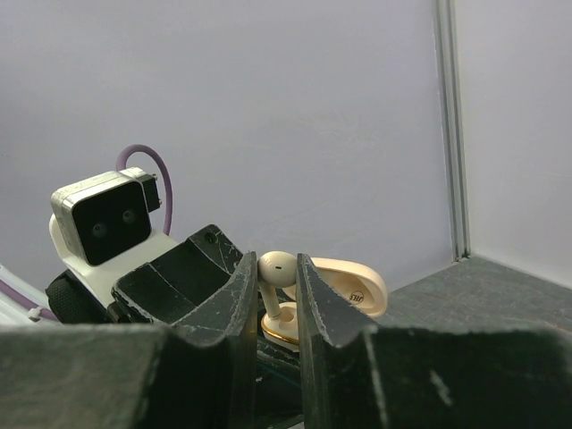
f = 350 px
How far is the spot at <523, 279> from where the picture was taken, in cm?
68.3 cm
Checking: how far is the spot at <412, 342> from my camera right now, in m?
0.033 m
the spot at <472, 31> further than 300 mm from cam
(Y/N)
Y
